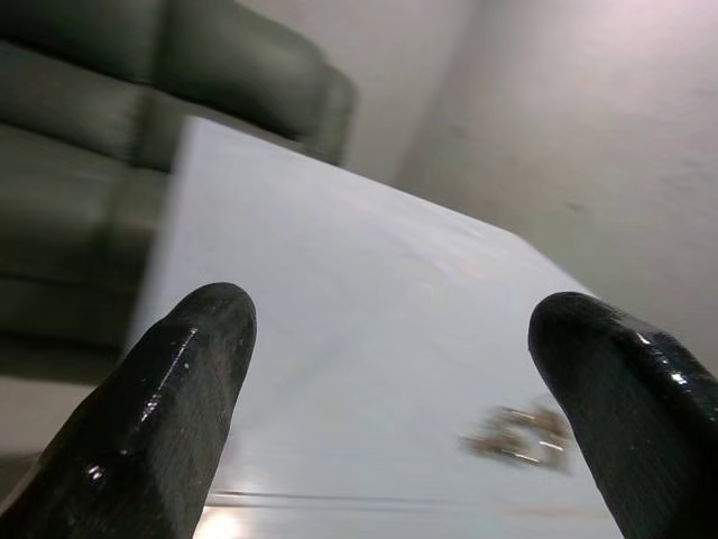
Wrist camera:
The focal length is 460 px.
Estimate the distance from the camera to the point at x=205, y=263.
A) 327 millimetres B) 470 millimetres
A) 327 millimetres
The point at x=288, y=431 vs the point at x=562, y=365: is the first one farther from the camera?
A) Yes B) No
A) Yes
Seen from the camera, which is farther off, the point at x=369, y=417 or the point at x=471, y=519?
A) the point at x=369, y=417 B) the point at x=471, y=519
A) the point at x=369, y=417
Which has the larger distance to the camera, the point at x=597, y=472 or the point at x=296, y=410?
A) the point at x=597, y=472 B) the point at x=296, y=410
B) the point at x=296, y=410
